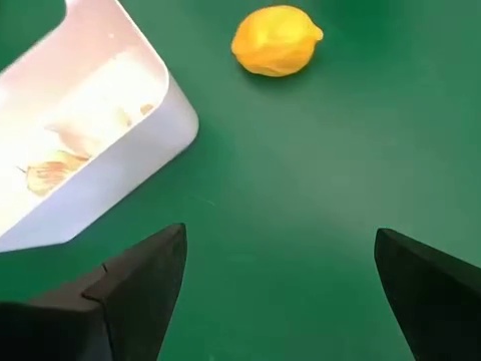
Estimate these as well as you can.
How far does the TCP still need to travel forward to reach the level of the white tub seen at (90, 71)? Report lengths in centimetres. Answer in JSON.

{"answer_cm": 23.0}

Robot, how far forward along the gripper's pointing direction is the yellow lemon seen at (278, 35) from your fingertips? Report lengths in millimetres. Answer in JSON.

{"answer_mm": 165}

